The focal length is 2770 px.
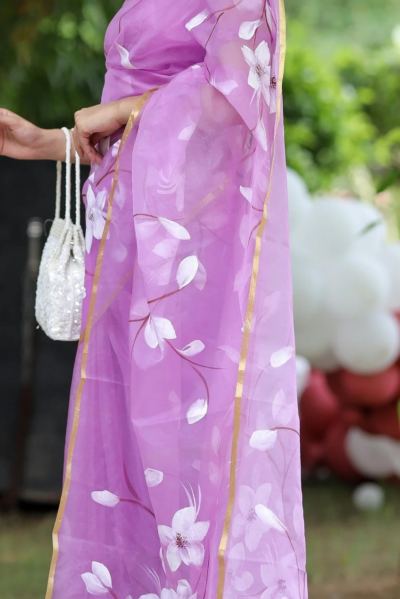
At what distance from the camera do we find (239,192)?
15.3 feet

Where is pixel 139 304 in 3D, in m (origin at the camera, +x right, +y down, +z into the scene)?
(-0.10, 0.01, 4.62)

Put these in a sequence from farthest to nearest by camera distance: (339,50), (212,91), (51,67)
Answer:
(339,50) > (51,67) > (212,91)

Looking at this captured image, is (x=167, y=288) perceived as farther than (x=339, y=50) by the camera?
No

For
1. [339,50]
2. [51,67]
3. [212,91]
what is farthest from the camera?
[339,50]

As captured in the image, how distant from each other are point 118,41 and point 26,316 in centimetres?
491

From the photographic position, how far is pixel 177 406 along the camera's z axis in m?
4.58

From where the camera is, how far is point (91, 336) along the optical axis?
15.6ft

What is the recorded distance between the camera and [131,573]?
15.6ft

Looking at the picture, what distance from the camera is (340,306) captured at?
935 centimetres

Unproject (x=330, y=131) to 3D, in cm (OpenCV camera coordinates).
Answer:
(64, -82, 1353)

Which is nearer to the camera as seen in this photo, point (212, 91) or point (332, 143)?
point (212, 91)

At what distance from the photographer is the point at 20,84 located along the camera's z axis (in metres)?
13.1

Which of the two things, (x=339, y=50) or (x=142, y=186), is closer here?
(x=142, y=186)

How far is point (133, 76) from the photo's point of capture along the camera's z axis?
15.7 ft

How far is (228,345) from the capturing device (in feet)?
15.0

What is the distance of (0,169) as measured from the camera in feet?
31.7

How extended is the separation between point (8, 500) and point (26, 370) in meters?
0.47

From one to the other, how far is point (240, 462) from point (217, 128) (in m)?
0.56

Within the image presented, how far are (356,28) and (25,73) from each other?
764 inches

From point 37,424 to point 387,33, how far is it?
22.5 meters

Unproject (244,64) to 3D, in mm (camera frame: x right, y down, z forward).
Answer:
(74, -387, 4534)

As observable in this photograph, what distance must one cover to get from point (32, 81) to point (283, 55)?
849 centimetres
